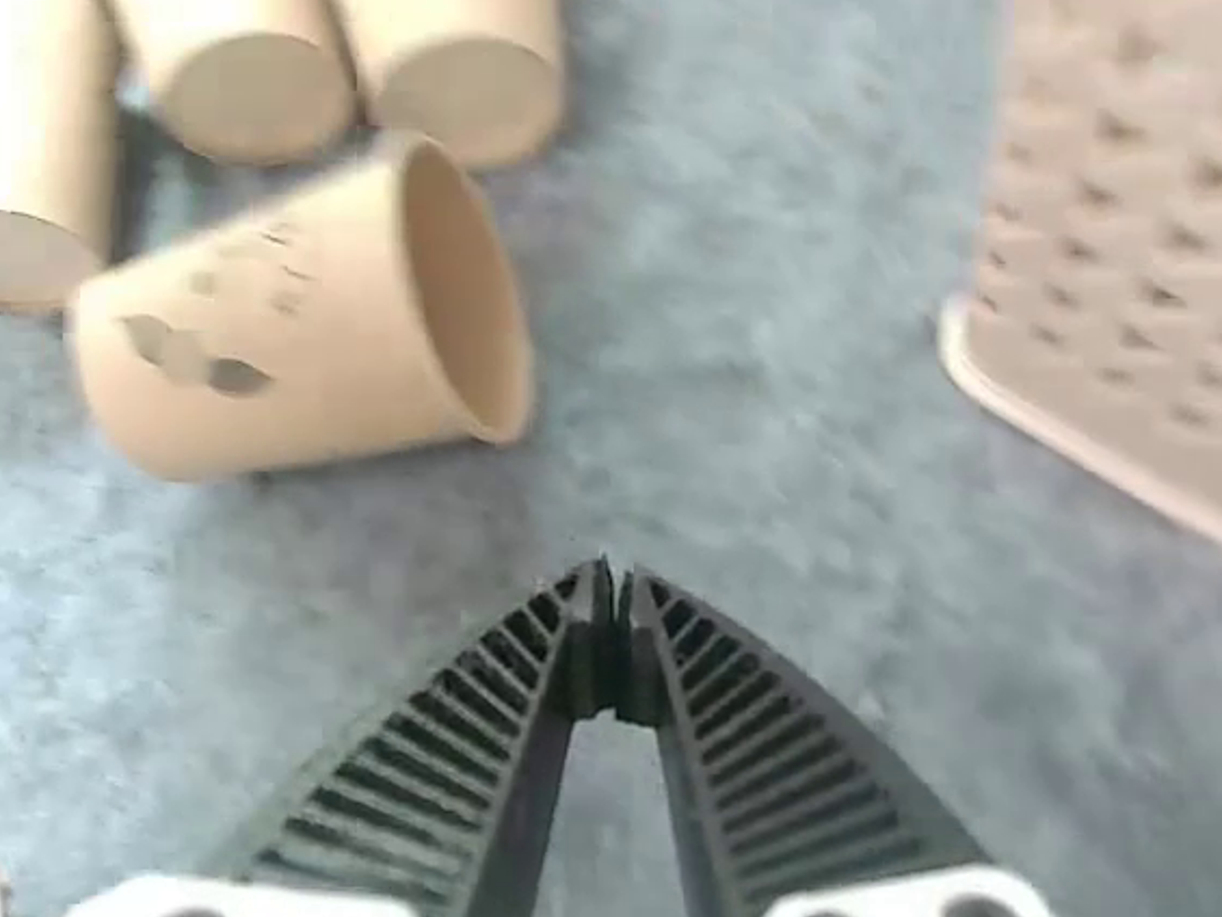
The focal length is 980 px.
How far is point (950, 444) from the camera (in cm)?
24.0
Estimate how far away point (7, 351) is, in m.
0.298
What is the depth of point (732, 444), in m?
0.254
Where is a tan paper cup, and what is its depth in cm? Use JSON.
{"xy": [344, 323], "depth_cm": 19.4}
